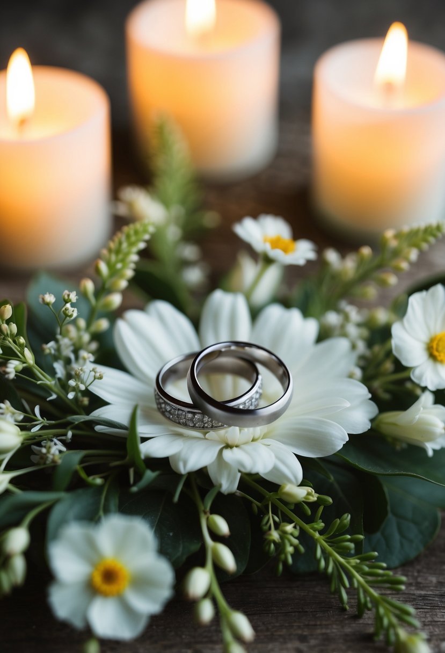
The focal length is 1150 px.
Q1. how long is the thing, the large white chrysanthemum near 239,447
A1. 5.6 centimetres

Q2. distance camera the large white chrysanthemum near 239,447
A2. 22.0 centimetres

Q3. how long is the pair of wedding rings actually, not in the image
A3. 2.7 centimetres

